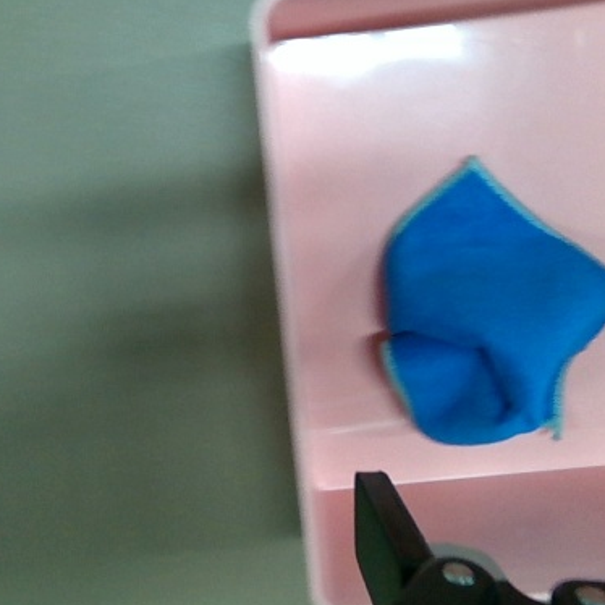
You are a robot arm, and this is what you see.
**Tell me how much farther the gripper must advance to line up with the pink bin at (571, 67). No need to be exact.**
22 cm

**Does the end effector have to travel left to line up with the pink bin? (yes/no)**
no

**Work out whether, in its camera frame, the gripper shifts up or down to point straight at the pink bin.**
up

